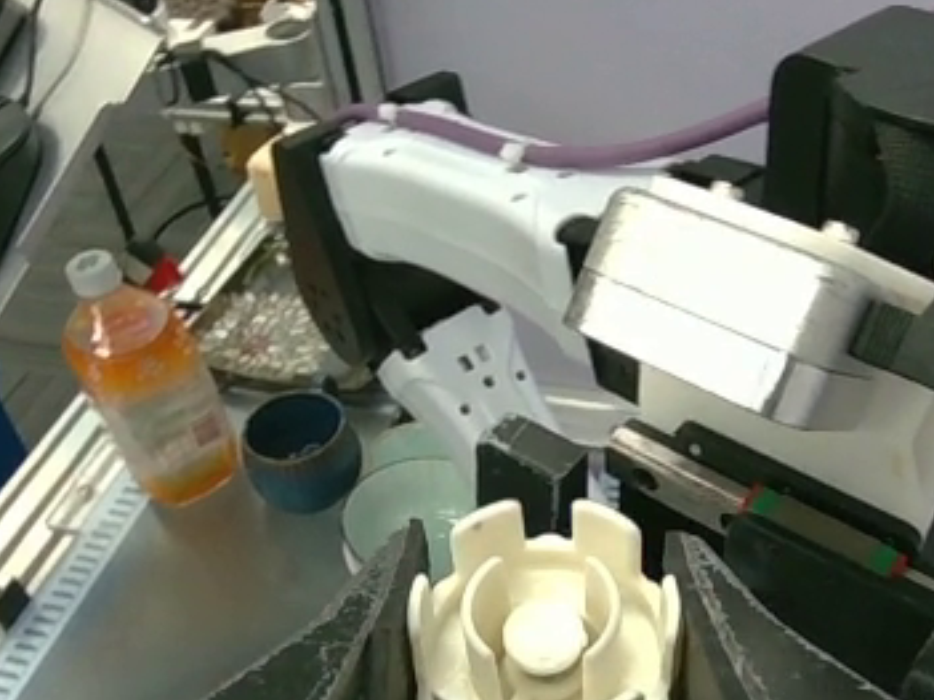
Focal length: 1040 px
**what move in the camera's directions, left/right, up/down and forward/back, gets the small white round plastic cap seen at 89,272 to where the bottle seen at 131,352 is? [meters] Count right and down and forward as positive.**
[+0.022, +0.052, +0.016]

**Is the bottle seen at 131,352 wider than 0.06 m across? Return a boolean.**
True

